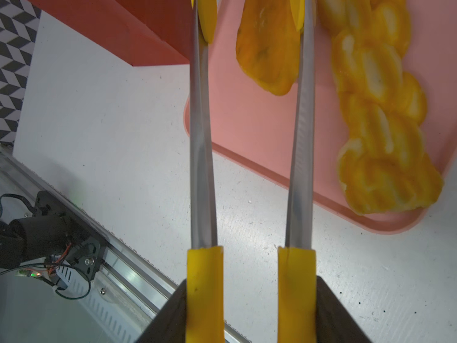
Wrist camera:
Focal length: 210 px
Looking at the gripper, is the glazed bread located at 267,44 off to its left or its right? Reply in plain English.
I'm going with right.
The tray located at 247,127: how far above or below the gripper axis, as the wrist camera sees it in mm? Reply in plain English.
The tray located at 247,127 is 19 mm up.
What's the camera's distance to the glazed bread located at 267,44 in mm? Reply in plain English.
Maybe 153 mm.
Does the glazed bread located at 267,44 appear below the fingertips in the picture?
No.
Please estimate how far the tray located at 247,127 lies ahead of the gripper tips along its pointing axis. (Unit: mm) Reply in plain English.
About 165 mm.
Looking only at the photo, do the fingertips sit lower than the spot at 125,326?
No.
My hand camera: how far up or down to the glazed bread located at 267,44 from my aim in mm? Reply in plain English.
Just 94 mm up.
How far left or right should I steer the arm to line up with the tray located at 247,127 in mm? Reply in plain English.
8 mm right.
